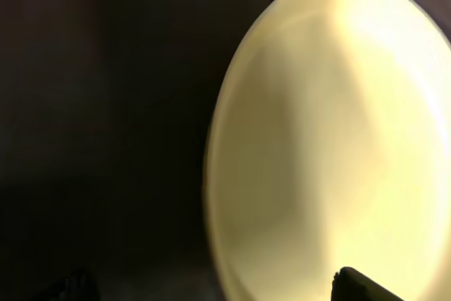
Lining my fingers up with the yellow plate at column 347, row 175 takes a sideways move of 7.1 centimeters to the right.
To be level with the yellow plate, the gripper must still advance 7.4 centimeters.
